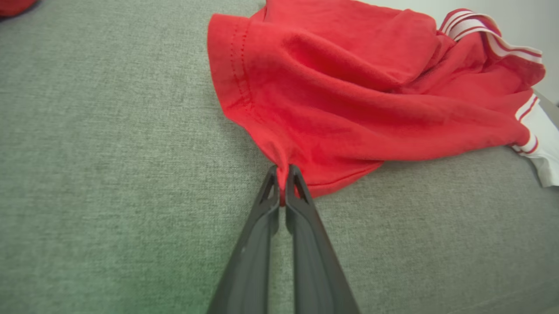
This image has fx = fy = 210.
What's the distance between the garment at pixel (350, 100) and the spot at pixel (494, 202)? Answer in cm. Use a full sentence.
As the crow flies, the garment at pixel (350, 100) to the spot at pixel (494, 202) is 13.9 centimetres.

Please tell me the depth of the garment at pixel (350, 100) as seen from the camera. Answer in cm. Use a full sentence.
In camera coordinates, the garment at pixel (350, 100) has a depth of 12.9 centimetres.

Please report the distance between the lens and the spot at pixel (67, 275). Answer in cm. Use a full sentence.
Looking through the camera, the spot at pixel (67, 275) is about 7.9 centimetres away.

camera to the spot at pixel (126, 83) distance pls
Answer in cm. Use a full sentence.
Measured from the camera, the spot at pixel (126, 83) is 12.6 centimetres away.

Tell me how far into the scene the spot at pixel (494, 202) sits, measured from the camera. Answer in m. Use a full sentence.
In camera coordinates, the spot at pixel (494, 202) has a depth of 0.153 metres.

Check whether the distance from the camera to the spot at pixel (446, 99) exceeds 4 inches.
yes

